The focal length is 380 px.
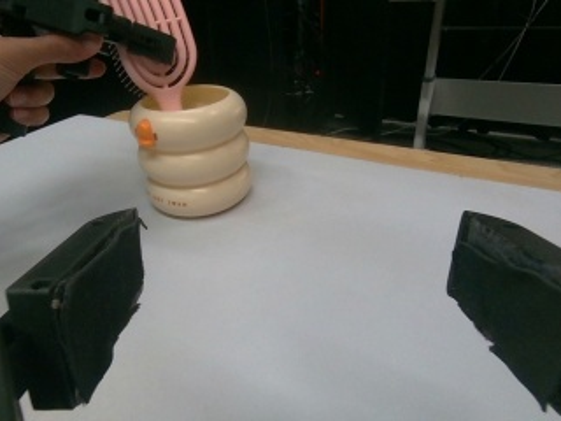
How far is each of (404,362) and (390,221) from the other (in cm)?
13.8

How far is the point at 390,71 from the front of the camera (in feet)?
5.901

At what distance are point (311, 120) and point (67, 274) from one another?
203.7 centimetres

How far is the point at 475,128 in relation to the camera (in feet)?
6.521

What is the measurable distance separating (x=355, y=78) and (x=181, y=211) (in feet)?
5.633

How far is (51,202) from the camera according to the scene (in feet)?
1.250

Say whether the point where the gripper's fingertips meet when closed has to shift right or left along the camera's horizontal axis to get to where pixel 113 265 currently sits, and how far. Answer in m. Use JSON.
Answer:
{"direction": "left", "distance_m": 0.036}

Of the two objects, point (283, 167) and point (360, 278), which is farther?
point (283, 167)

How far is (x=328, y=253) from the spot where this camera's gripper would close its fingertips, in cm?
18.7

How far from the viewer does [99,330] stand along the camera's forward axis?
0.072 meters

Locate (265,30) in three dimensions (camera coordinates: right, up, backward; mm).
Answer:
(-63, 730, -1542)

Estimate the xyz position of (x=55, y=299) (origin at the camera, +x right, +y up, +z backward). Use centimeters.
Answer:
(-3.7, -1.5, -6.0)

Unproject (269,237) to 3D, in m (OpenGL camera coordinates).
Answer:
(-0.010, -0.022, -0.315)

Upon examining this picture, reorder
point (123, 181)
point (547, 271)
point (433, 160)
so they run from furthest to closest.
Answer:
point (433, 160) → point (123, 181) → point (547, 271)

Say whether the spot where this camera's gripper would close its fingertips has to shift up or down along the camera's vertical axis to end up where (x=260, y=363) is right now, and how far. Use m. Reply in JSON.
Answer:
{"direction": "down", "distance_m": 0.080}

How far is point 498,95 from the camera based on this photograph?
1.483m

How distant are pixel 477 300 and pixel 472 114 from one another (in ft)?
5.591

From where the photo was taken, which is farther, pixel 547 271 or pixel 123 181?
pixel 123 181

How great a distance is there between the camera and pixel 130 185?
40.6cm

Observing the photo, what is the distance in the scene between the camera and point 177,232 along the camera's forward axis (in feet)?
1.072

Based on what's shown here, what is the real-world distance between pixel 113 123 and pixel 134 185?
0.237 meters

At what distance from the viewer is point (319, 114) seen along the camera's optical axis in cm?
211.9

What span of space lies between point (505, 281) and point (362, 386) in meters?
0.147

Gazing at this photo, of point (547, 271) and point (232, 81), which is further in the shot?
point (232, 81)

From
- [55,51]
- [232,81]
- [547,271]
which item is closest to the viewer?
[547,271]

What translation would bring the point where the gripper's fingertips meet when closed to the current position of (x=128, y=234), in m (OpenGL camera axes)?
(-0.036, 0.001, 0.028)

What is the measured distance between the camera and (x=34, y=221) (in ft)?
1.154
